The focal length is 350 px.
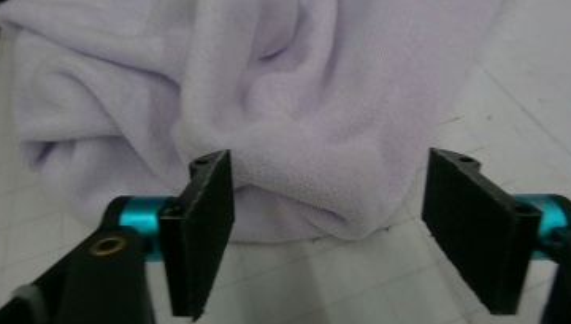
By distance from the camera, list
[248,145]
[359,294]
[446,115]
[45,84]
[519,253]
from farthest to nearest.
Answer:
[446,115] → [45,84] → [359,294] → [248,145] → [519,253]

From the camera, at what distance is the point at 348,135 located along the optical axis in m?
0.153

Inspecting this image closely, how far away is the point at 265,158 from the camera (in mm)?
108

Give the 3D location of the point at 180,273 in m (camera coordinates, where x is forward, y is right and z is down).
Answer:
(0.065, -0.020, 0.021)

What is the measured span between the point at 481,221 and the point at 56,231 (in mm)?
167

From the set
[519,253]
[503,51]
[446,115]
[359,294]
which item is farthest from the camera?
[503,51]

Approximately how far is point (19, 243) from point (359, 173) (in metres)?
0.150

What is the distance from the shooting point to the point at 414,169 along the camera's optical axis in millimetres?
147

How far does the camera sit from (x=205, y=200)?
7.6 cm

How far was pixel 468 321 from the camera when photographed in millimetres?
120

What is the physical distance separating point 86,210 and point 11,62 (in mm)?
149

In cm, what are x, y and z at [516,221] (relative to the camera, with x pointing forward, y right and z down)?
(6.8, 4.7, 1.2)

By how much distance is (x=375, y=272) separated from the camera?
13.2cm

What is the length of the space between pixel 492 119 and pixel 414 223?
7.3 centimetres

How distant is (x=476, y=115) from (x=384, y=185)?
7.1 centimetres

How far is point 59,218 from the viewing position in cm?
15.9

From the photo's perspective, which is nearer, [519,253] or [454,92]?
[519,253]

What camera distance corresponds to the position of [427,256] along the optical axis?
0.440ft

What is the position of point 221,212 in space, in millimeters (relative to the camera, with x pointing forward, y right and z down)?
(84, -16, 12)

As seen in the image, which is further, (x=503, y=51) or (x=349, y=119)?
(x=503, y=51)

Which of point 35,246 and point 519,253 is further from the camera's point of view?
point 35,246

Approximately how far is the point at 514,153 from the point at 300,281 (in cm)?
11.5

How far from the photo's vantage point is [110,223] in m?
0.070
